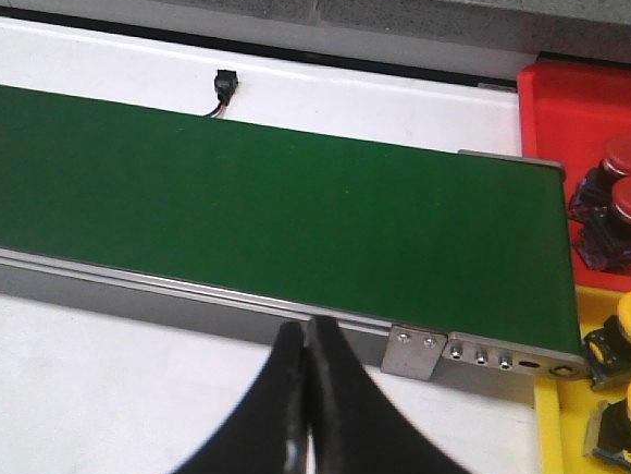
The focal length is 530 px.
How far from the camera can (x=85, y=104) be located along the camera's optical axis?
42.4 centimetres

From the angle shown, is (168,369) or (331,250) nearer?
(331,250)

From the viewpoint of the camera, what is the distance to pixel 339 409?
80 millimetres

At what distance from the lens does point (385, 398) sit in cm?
8.1

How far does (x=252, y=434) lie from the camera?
7.3 centimetres

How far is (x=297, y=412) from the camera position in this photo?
0.08 metres

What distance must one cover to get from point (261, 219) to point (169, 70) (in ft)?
0.93

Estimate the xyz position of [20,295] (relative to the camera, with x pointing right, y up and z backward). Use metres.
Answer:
(-0.221, -0.044, -0.402)

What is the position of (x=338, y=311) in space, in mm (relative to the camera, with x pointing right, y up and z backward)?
(14, -45, -325)

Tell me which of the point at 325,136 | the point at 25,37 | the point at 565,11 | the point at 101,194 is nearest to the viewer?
the point at 101,194

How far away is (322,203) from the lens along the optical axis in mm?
371

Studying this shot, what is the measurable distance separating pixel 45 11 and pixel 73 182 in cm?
34.6

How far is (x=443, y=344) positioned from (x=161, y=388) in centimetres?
19.1

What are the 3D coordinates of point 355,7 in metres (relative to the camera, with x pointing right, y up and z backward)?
(0.037, 0.217, -0.497)

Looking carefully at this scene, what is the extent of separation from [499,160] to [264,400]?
353mm

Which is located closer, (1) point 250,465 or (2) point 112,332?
(1) point 250,465

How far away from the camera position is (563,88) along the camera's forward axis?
52.2 cm

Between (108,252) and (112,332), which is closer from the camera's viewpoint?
(108,252)

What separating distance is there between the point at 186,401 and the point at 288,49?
383 mm

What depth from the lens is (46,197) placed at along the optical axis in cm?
37.0

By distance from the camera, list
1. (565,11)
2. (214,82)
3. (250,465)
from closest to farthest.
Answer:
(250,465) → (565,11) → (214,82)

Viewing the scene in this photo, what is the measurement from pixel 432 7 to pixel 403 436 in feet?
1.58

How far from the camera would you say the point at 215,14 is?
0.55m
